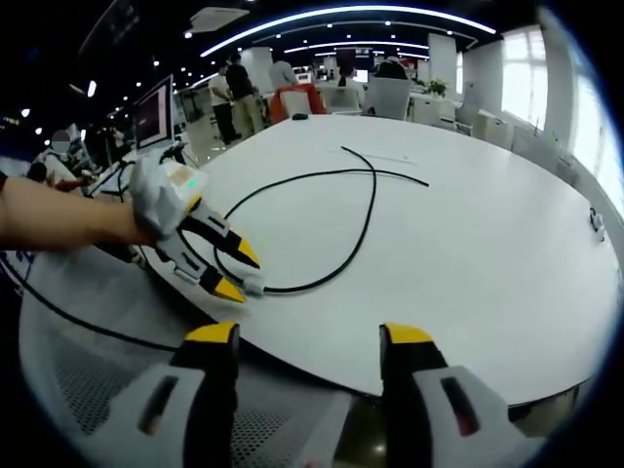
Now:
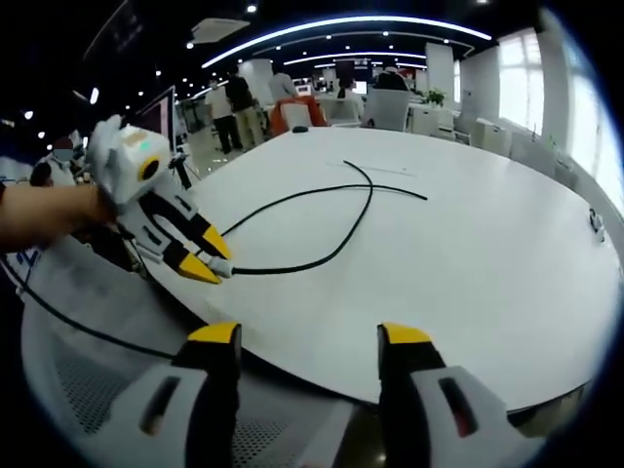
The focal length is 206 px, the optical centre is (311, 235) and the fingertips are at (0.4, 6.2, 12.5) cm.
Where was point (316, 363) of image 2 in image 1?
[319, 357]
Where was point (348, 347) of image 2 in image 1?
[350, 341]
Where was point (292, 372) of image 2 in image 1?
[294, 364]
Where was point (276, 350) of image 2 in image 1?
[279, 343]
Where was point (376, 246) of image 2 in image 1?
[379, 233]
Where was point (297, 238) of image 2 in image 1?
[297, 222]
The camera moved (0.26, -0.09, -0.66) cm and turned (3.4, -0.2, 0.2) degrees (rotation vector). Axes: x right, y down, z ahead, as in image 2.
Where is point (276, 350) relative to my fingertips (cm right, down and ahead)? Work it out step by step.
Same point in image 1: (279, 343)
Lens distortion: too large to triangulate
Depth by eye ≈ 22.5 cm
Right of the camera ≈ -4.4 cm
Down from the camera ≈ 14.3 cm
From the fingertips = (right, down, depth) − fingertips = (-4.4, 14.3, 22.5) − (0.4, 6.2, 12.5) = (-4.8, 8.1, 10.0) cm
If I closed now, would that point be between the fingertips? no
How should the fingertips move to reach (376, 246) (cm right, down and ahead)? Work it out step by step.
Same point in image 1: (379, 233)
Lens distortion: small
With the camera's turn undone = (379, 233) rotated by (-3.4, 0.2, -0.2) degrees = (380, 245)
Disparity in x = 380 − 376 = 4 px, too small to triangulate
Depth by eye ≈ 34.3 cm
Right of the camera ≈ 11.2 cm
Down from the camera ≈ 1.9 cm
From the fingertips = (right, down, depth) − fingertips = (11.2, 1.9, 34.3) − (0.4, 6.2, 12.5) = (10.8, -4.3, 21.8) cm
If I closed now, would that point be between the fingertips? no
